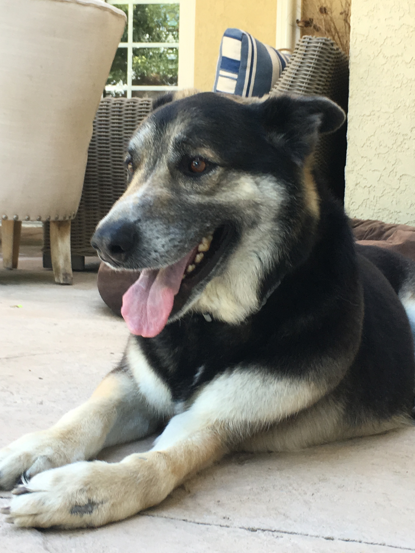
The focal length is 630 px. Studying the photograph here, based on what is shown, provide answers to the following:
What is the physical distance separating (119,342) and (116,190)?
90.0 inches

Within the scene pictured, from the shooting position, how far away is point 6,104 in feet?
13.0

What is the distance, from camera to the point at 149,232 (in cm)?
166

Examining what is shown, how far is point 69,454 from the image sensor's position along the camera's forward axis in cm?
156

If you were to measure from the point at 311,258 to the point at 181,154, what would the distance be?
1.57ft

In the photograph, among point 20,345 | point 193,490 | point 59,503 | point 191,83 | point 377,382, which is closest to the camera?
point 59,503

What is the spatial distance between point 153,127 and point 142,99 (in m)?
3.33

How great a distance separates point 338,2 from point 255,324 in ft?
23.5

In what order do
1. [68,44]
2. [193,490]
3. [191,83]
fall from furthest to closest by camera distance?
[191,83]
[68,44]
[193,490]

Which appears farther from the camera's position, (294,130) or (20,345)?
(20,345)

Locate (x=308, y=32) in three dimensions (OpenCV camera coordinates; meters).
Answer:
(1.28, -3.09, 7.95)

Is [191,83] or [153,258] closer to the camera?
[153,258]

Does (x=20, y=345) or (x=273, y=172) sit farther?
(x=20, y=345)

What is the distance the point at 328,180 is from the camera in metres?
4.65

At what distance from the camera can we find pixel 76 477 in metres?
1.36

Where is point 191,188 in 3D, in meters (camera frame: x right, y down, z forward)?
(-0.04, -0.24, 1.74)

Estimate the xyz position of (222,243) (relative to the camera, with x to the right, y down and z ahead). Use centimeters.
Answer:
(4, -9, 179)

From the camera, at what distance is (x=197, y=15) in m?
8.35

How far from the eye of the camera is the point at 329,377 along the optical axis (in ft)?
5.83

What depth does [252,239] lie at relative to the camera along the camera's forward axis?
69.8 inches

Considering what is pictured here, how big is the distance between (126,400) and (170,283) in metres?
0.40

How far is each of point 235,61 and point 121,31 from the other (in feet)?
3.32

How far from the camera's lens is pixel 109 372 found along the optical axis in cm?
219
